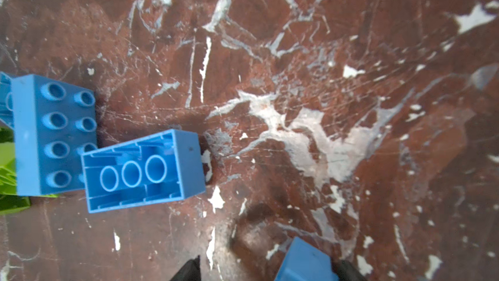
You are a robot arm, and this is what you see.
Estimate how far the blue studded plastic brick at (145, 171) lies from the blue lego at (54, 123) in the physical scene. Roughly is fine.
7 centimetres.
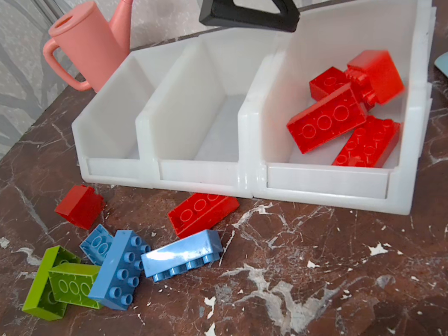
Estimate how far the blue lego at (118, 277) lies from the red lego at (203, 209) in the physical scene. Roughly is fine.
10 centimetres.
